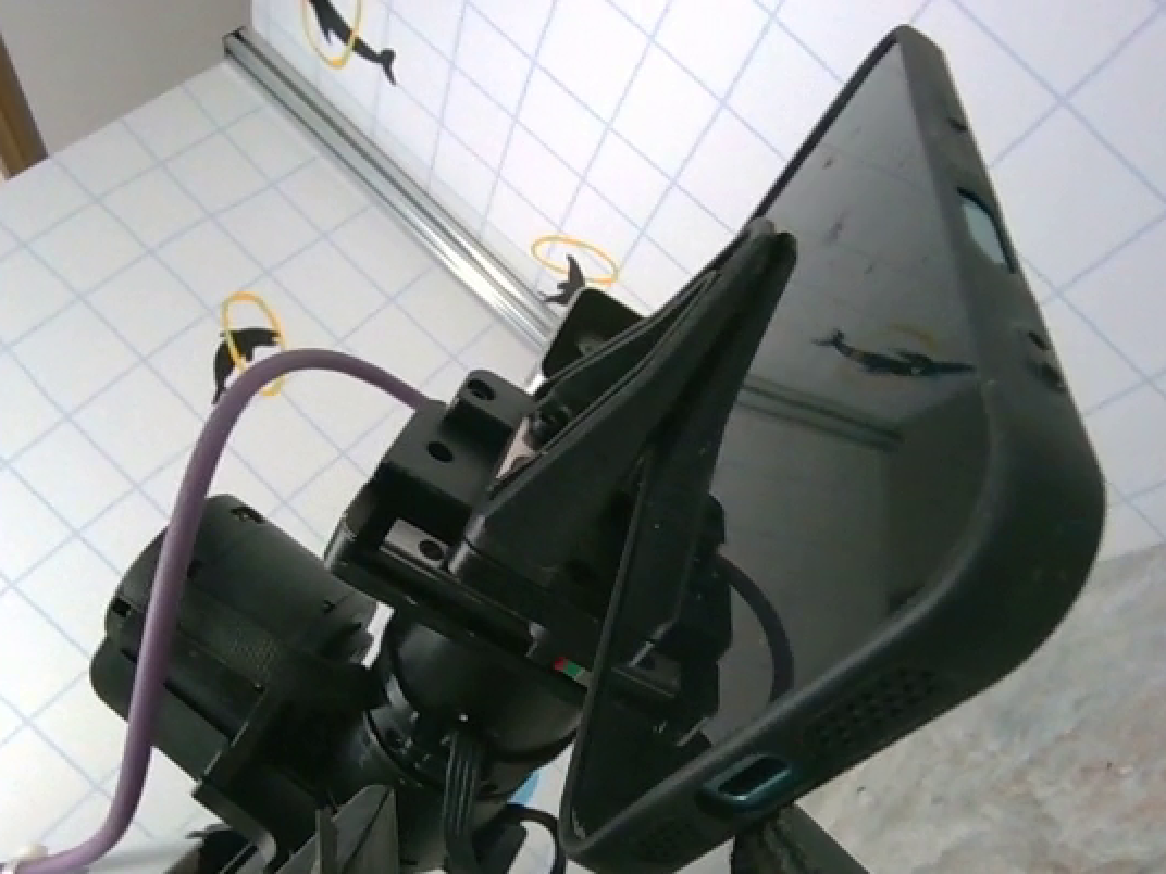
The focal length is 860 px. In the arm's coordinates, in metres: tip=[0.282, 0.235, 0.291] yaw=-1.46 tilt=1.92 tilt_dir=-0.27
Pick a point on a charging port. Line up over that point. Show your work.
Charging port: pixel (749, 783)
Spot straight below the gripper: (581, 841)
Gap right in the picture ≈ 0.018 m
Gap up in the picture ≈ -0.017 m, ignoring height (the point only appears above the landing spot because of the viewpoint)
Picture right, in the arm's axes = (cos(yaw), sin(yaw)) = (cos(-1.46), sin(-1.46)) = (0.111, -0.994)
Picture up, in the arm's axes = (-sin(yaw), cos(yaw)) = (0.994, 0.111)
Move = gap right · picture right + gap up · picture up = 0.018 · (0.111, -0.994) + (-0.017) · (0.994, 0.111) = (-0.015, -0.020) m
New position = tip + move = (0.282, 0.235) + (-0.015, -0.020) = (0.267, 0.215) m
Length of the move = √((-0.015)² + (-0.020)²) = 0.025 m
Lined up before moving (within 0.02 m)? 0.025 ≥ 0.02, so no
